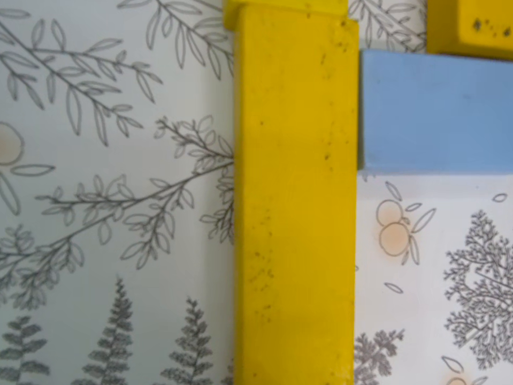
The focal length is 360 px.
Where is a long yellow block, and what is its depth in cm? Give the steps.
Pixel: (295, 47)
Edge pixels: (236, 210), (355, 211)
Apparent span = √((355 - 236)² + (211 - 210)²) = 119 px
Real span ≈ 3.0 cm
Depth = focal length · real span / apparent span = 360 · 3.0 / 119 = 9.1 cm
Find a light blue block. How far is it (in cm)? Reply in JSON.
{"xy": [452, 114], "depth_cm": 9.8}
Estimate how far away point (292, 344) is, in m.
0.09
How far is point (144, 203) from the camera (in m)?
0.09
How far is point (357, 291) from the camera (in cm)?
10.8
